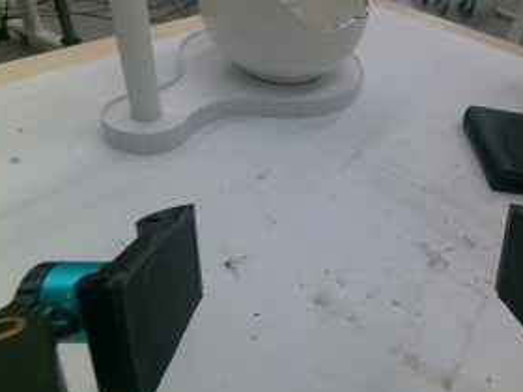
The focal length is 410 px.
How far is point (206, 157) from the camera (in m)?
0.27
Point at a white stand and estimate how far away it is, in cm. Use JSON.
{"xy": [226, 92], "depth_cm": 31.4}
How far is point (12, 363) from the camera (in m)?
0.06
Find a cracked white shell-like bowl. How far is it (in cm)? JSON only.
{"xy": [286, 36], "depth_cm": 28.6}
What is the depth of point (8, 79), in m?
0.34
